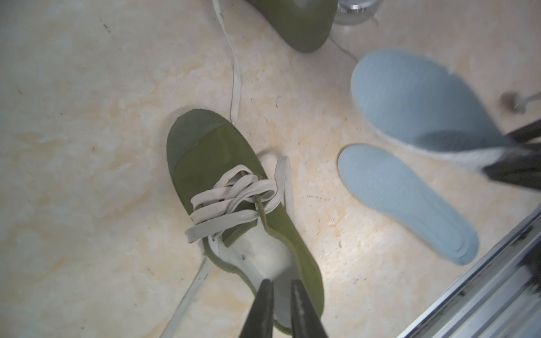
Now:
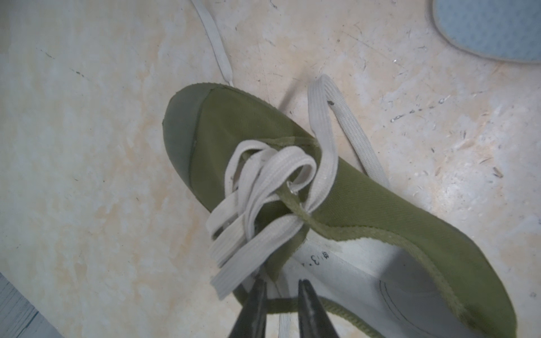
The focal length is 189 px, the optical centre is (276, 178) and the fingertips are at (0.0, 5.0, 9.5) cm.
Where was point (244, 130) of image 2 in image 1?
[238, 157]
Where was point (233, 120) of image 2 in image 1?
[233, 148]
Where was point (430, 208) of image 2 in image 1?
[308, 250]
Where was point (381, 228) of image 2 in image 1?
[288, 238]
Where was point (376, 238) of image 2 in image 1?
[283, 242]
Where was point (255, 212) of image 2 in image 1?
[240, 201]
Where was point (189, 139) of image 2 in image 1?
[194, 141]
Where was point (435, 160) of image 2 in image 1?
[318, 226]
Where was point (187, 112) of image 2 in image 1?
[202, 124]
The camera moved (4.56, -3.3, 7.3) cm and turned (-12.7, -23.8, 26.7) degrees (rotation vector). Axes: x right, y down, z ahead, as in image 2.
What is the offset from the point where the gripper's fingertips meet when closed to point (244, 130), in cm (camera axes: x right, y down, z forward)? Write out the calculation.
Match in image 1: (238, 157)
Lens distortion: small
With the camera's turn undone = (238, 157) rotated by (12.7, 23.8, -26.7) degrees = (299, 116)
Shift in x = 299 - 244 = 55 px
Pixels from centre = 299 - 276 = 23 px
Depth = (focal length * move right - pixels from centre * move ahead) / shift = (189 * 4.56 - 23 * 7.3) / 55 = (861.84 - 167.9) / 55 = 693.94 / 55 = 12.6 cm
Right of the camera ~ -2.1 cm
Down from the camera ~ -3.0 cm
Offset = (right, down, depth) - fingertips = (-2.1, -3.0, 12.6) - (0.0, 5.0, 9.5) = (-2.1, -8.0, 3.1) cm
Is that point where the fingertips would close? no
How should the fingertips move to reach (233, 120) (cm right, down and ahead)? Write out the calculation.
Match in image 1: (233, 148)
Lens distortion: small
With the camera's turn undone = (233, 148) rotated by (12.7, 23.8, -26.7) degrees = (291, 110)
Shift in x = 291 - 233 = 58 px
Pixels from centre = 291 - 276 = 15 px
Depth = (focal length * move right - pixels from centre * move ahead) / shift = (189 * 4.56 - 15 * 7.3) / 58 = (861.84 - 109.5) / 58 = 752.34 / 58 = 13.0 cm
Right of the camera ~ -3.0 cm
Down from the camera ~ -3.7 cm
Offset = (right, down, depth) - fingertips = (-3.0, -3.7, 13.0) - (0.0, 5.0, 9.5) = (-3.0, -8.7, 3.5) cm
Is that point where the fingertips would close? no
